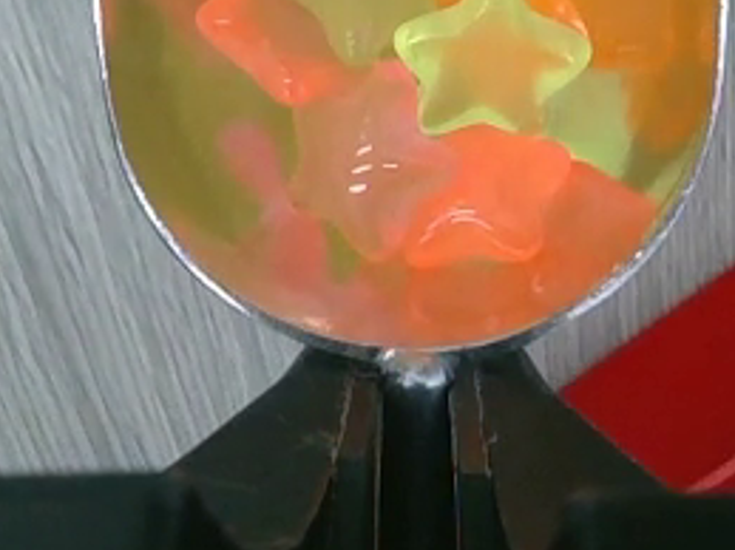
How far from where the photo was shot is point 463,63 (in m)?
0.095

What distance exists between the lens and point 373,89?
9.6 centimetres

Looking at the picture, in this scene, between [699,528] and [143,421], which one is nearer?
[699,528]

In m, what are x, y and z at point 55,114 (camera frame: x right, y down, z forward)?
(-0.064, -0.033, 0.230)

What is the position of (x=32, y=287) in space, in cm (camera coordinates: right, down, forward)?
(-7.3, 0.2, 25.0)

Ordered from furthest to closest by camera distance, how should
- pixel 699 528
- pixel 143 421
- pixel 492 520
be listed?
pixel 143 421
pixel 492 520
pixel 699 528

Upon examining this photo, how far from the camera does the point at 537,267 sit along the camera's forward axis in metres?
0.100

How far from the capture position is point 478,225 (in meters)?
0.099

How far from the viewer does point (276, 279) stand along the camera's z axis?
0.331ft

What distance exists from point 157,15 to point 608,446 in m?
0.052

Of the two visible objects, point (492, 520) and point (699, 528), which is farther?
point (492, 520)

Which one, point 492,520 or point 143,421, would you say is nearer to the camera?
point 492,520

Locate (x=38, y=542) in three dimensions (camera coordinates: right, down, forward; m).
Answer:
(-0.010, 0.008, 0.034)

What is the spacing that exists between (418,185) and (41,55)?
147mm

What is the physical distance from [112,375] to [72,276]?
28 millimetres

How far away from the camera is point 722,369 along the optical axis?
0.262 meters

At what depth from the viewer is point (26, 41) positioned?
22.1cm

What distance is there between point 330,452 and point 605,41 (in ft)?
0.139

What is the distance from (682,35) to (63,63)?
0.157 meters

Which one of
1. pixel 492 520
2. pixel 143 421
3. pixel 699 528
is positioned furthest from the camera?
pixel 143 421

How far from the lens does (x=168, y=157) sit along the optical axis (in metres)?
0.099

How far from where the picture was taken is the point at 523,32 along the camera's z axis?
0.309 ft
